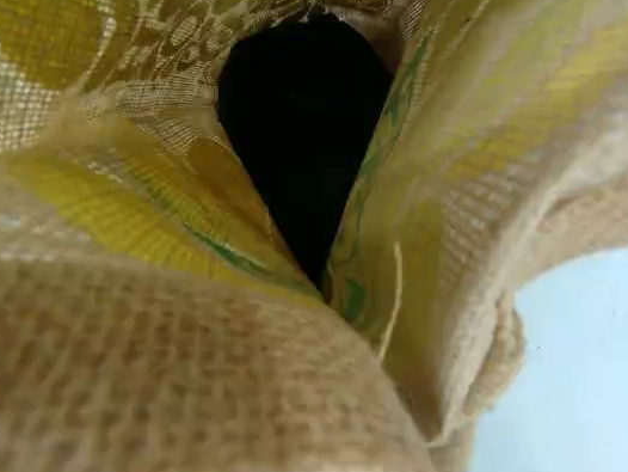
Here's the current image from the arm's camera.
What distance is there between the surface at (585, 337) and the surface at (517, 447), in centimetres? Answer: Roughly 19cm.
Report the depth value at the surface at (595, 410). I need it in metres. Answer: Roughly 0.36m.
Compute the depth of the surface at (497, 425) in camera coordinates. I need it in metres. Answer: Roughly 0.37m.
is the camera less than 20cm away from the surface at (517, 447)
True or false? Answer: False.
